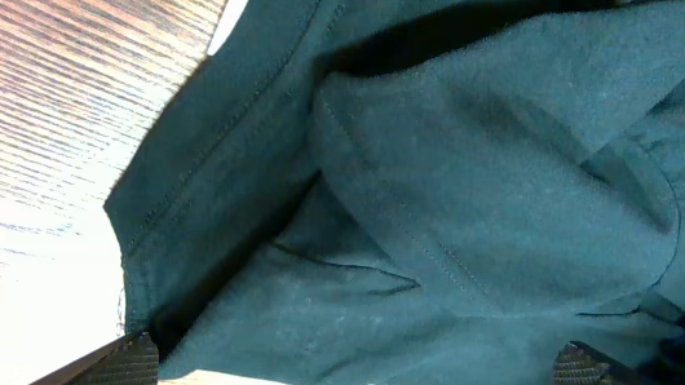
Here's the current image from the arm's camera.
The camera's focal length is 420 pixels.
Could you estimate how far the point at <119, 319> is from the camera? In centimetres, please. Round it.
Estimated at 20 cm.
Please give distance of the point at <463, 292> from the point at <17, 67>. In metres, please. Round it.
Best guess: 0.18 m.
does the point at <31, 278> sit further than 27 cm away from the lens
no
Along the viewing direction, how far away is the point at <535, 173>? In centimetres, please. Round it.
Depth: 15 cm.
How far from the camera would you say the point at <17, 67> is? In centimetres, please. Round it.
I'd estimate 14 cm.
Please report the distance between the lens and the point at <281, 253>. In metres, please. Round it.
It's about 0.17 m away.
